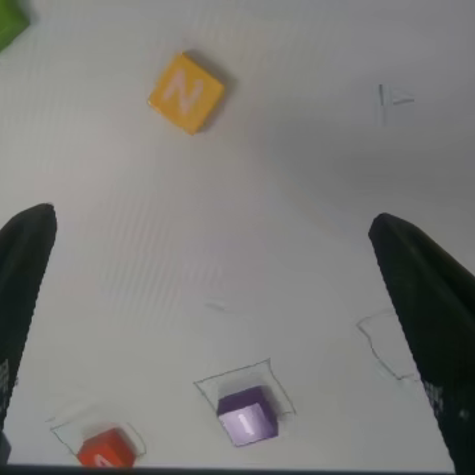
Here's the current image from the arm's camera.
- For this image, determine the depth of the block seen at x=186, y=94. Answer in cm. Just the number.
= 21.0
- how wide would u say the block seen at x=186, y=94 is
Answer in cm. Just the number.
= 3.0
